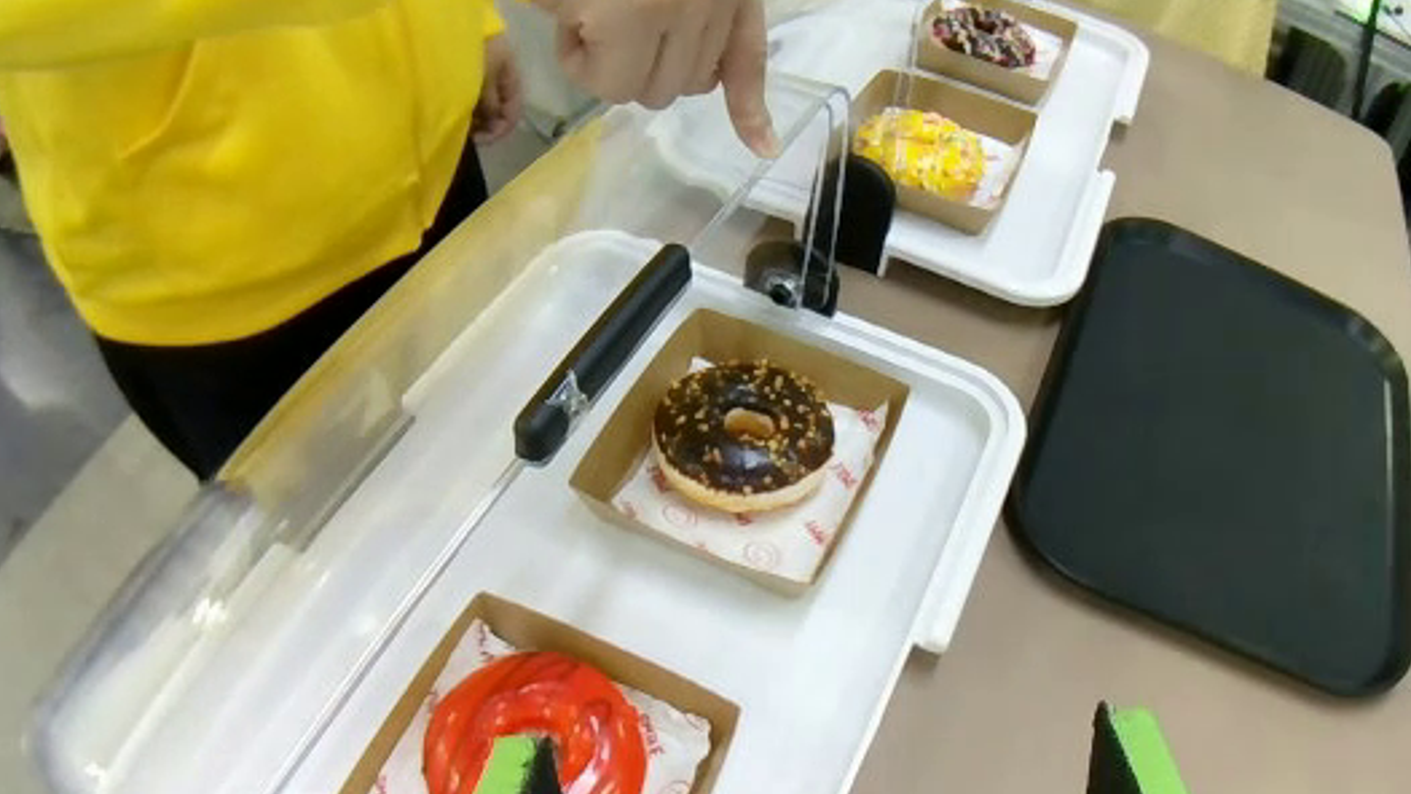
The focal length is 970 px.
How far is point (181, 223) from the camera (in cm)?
45.7
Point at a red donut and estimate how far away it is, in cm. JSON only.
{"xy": [545, 693], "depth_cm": 38.7}
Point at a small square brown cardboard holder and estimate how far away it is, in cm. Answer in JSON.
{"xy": [532, 631], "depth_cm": 41.7}
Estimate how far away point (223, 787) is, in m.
0.250
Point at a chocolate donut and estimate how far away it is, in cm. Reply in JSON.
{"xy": [741, 425], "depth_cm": 49.8}
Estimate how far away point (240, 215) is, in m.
0.472
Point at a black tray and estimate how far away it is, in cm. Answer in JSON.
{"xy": [1219, 451], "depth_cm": 55.2}
